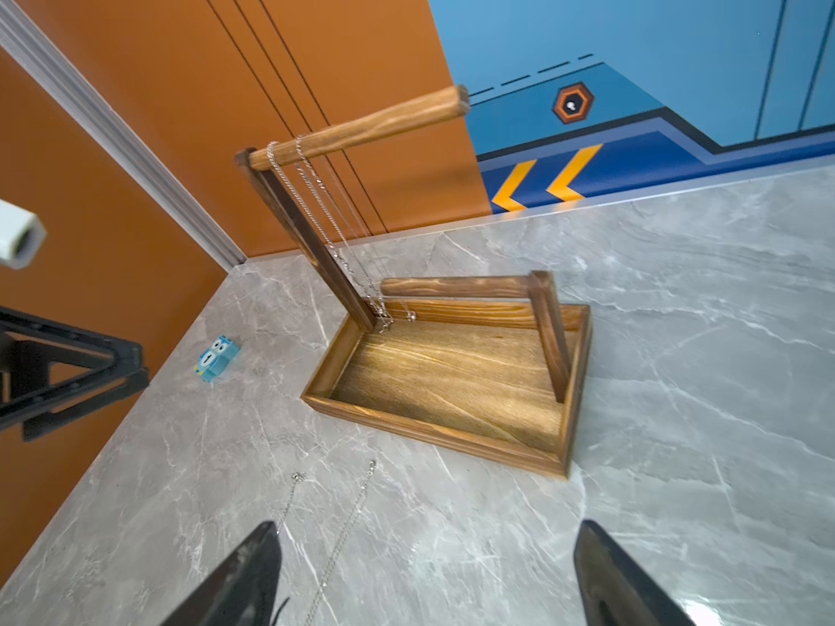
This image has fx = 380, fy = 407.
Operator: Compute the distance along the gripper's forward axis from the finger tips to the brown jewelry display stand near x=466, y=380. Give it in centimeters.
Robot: Approximately 28.1 cm.
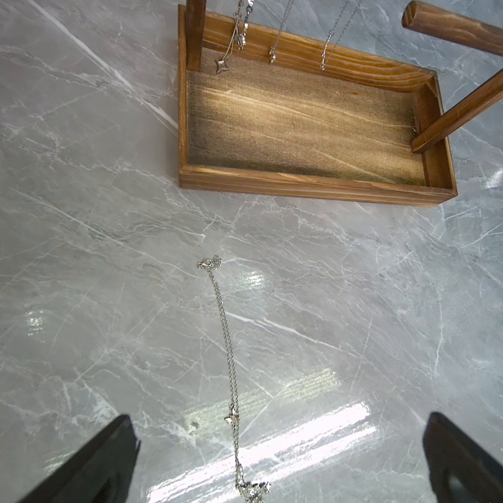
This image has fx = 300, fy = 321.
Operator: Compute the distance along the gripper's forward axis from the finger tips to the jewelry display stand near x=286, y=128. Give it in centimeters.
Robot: Approximately 28.5 cm.
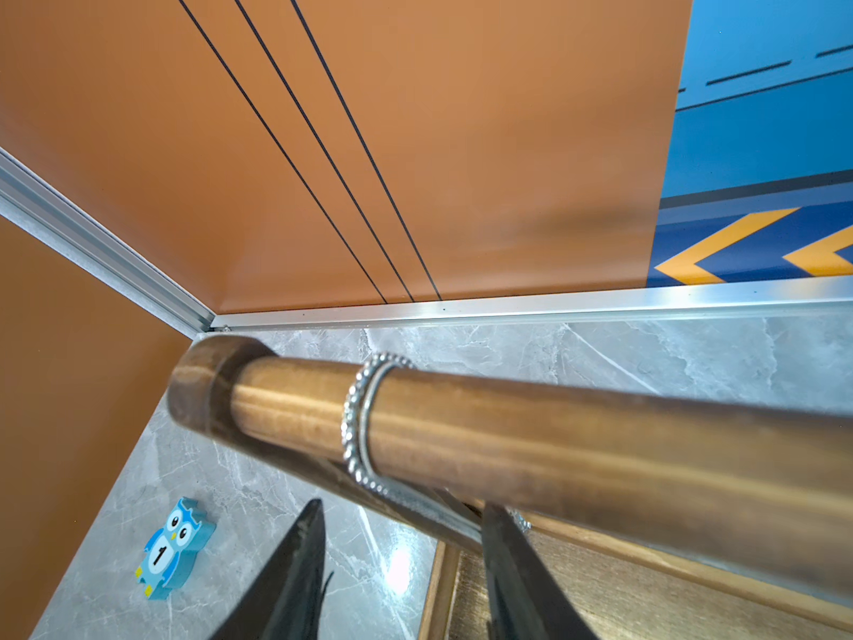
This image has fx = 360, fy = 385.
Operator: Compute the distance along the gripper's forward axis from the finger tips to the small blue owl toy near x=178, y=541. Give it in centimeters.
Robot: Approximately 15.1 cm.
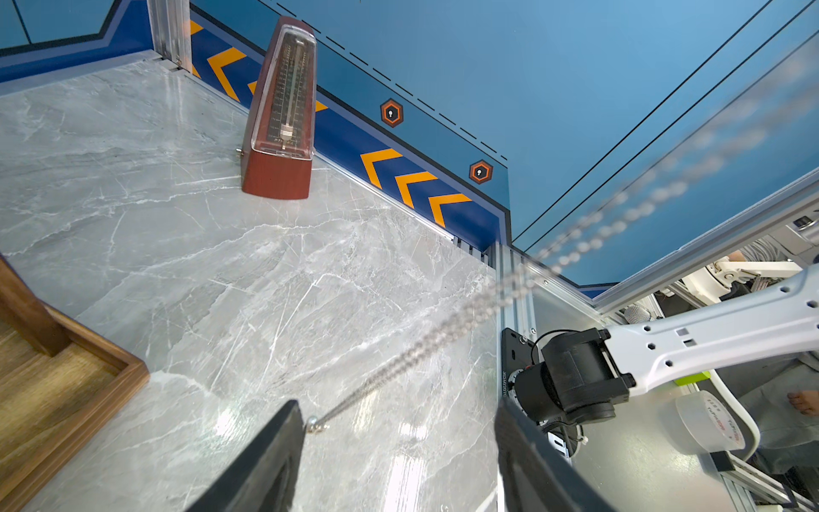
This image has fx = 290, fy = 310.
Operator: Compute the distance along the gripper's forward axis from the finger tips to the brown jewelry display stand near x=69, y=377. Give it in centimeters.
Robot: Approximately 9.7 cm.
